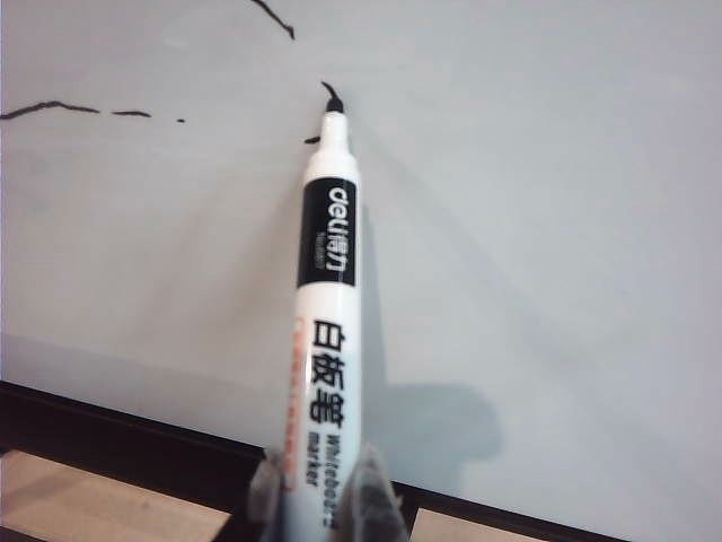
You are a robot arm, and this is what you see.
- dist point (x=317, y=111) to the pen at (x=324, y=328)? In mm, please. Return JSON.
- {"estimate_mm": 76}
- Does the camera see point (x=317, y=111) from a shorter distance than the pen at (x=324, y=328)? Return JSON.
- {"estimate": false}
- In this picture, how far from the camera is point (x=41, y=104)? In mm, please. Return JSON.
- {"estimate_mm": 177}
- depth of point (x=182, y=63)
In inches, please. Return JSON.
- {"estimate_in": 6.0}
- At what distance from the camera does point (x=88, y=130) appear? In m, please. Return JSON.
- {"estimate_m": 0.178}
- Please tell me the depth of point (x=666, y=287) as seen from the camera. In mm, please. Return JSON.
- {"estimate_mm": 150}
